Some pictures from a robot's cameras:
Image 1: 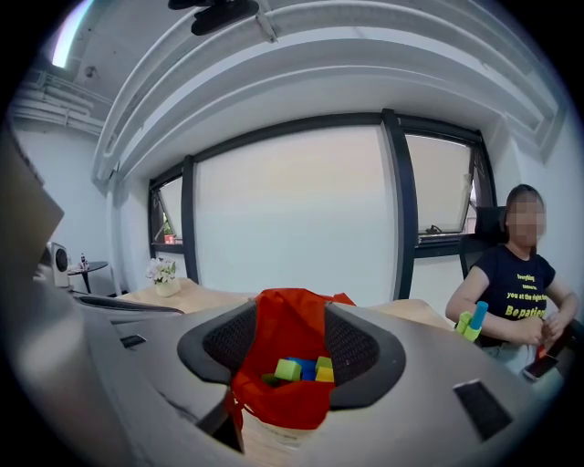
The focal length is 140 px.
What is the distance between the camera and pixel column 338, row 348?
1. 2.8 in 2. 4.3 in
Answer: 1
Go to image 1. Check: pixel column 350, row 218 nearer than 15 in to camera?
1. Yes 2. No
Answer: 2
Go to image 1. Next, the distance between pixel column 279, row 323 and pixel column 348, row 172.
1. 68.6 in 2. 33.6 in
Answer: 2
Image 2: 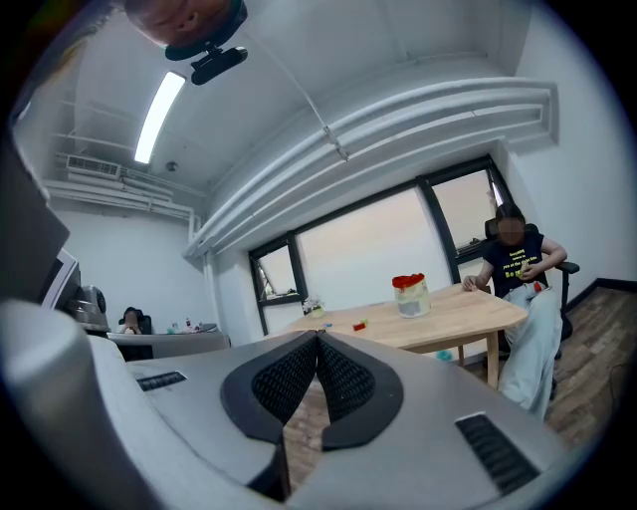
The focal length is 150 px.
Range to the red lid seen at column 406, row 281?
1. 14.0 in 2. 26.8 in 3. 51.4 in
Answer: 2
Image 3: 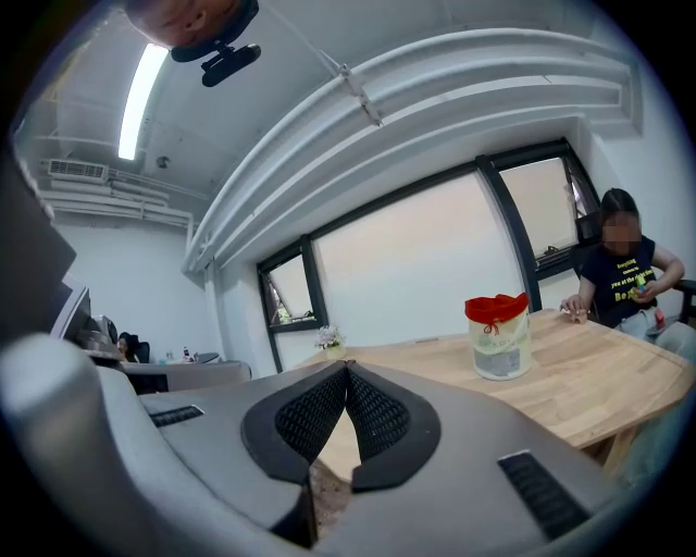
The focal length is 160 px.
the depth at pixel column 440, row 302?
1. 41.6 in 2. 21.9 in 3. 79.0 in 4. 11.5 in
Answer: 1
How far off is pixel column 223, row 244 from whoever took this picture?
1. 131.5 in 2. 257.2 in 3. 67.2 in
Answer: 3
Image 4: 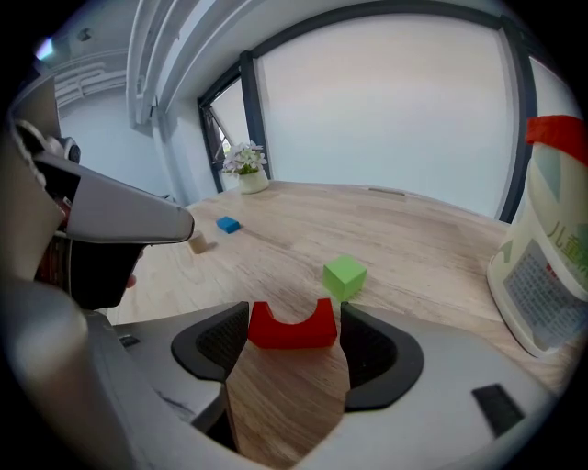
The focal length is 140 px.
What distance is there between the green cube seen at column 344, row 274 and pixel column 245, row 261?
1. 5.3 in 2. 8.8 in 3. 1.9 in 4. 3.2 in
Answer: 1
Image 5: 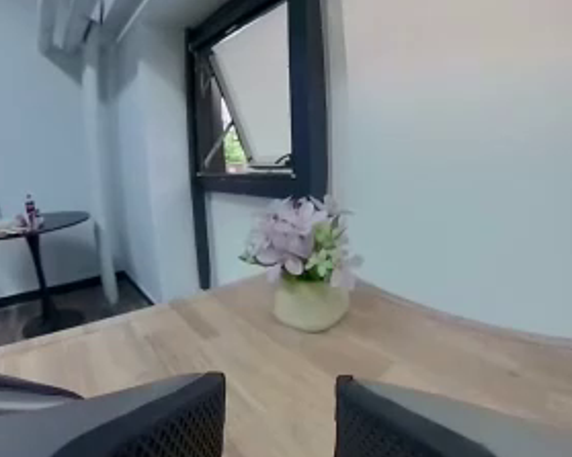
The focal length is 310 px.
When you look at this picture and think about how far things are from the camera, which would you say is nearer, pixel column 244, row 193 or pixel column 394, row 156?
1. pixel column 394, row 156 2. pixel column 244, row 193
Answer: 1
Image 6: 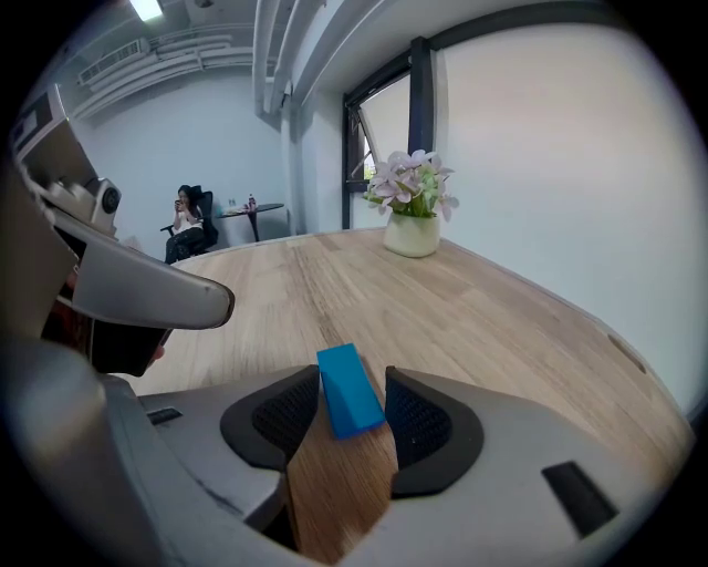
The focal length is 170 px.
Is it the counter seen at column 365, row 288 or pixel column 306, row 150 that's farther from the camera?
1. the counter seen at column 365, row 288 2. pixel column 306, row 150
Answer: 2
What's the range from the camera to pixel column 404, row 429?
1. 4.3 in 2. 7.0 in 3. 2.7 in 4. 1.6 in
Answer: 3
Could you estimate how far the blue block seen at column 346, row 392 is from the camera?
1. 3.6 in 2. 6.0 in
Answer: 1
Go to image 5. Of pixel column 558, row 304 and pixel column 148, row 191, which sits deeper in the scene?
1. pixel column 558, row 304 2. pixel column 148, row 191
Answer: 2
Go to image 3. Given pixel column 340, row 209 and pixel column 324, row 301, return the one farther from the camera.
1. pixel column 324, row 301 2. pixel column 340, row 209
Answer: 1
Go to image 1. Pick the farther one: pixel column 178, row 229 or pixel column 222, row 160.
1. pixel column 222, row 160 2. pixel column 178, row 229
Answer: 2
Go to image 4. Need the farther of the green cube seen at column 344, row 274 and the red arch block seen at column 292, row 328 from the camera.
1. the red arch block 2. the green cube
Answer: 2
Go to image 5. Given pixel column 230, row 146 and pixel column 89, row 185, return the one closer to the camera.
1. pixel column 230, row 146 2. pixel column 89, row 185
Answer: 1
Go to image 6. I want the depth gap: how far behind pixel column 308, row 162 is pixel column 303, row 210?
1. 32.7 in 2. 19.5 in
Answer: 2
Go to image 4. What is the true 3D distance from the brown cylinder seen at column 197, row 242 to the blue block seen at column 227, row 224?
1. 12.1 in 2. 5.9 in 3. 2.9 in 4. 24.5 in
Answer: 3
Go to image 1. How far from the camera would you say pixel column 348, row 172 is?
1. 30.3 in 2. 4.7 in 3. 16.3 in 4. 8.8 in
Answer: 1
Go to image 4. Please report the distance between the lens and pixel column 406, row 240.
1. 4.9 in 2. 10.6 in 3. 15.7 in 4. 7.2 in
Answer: 4
